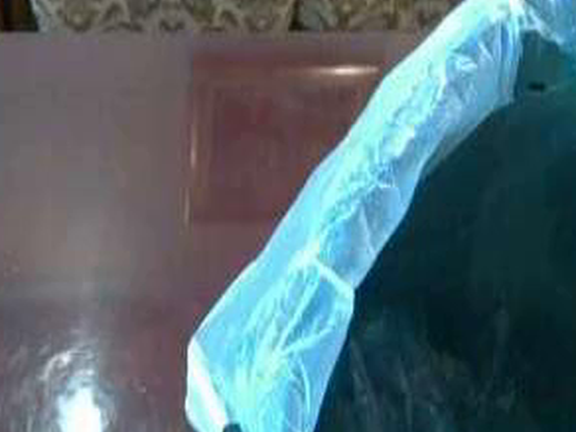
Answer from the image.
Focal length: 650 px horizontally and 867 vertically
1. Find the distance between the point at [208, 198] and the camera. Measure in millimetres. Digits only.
704
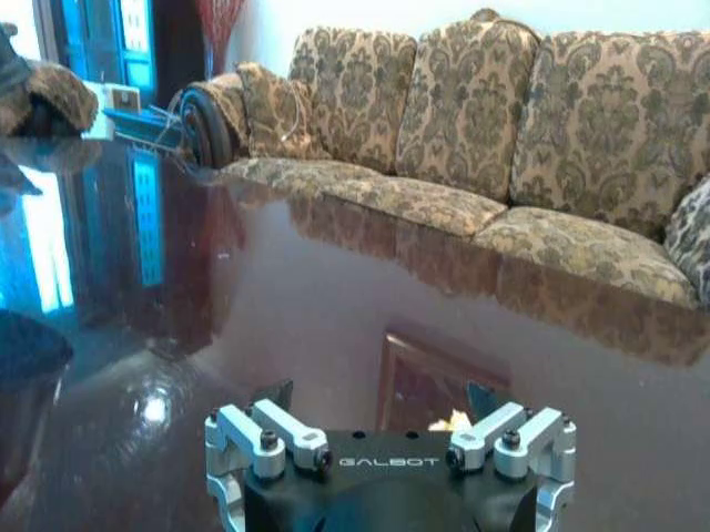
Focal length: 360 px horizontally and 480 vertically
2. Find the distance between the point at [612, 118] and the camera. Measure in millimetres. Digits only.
1265
